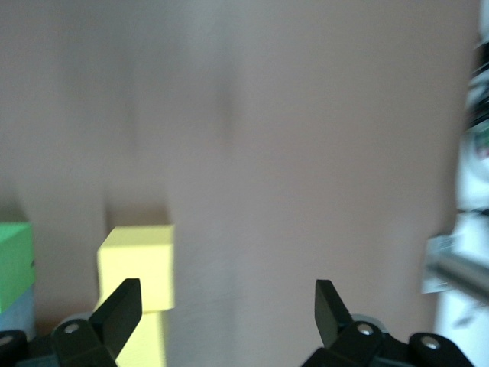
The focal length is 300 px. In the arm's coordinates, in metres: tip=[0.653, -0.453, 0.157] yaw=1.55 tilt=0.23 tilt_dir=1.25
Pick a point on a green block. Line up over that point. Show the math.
Green block: at (17, 275)
Spot straight below the gripper: (204, 221)
Offset right in the picture: about -0.171 m
Offset up in the picture: about -0.031 m
Picture right, in the arm's axes = (cos(yaw), sin(yaw)) = (cos(1.55), sin(1.55)) = (0.021, 1.000)
Picture up, in the arm's axes = (-sin(yaw), cos(yaw)) = (-1.000, 0.021)
Move = offset right * picture right + offset up * picture up = -0.171 * (0.021, 1.000) + (-0.031) * (-1.000, 0.021) = (0.027, -0.172) m
Goal = tip + move = (0.653, -0.453) + (0.027, -0.172) = (0.680, -0.625) m
Distance to move = sqrt(0.027^2 + (-0.172)^2) = 0.174 m
Lined up already (within 0.02 m)? 0.174 >= 0.02, so no
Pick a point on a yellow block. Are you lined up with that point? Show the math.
Yellow block: at (134, 251)
Spot straight below the gripper: (204, 221)
Offset right in the picture: about -0.063 m
Offset up in the picture: about -0.002 m
Picture right, in the arm's axes = (cos(yaw), sin(yaw)) = (cos(1.55), sin(1.55)) = (0.021, 1.000)
Picture up, in the arm's axes = (-sin(yaw), cos(yaw)) = (-1.000, 0.021)
Move = offset right * picture right + offset up * picture up = -0.063 * (0.021, 1.000) + (-0.002) * (-1.000, 0.021) = (0.001, -0.063) m
Goal = tip + move = (0.653, -0.453) + (0.001, -0.063) = (0.654, -0.516) m
Distance to move = sqrt(0.001^2 + (-0.063)^2) = 0.063 m
Lined up (within 0.02 m)? 0.063 >= 0.02, so no
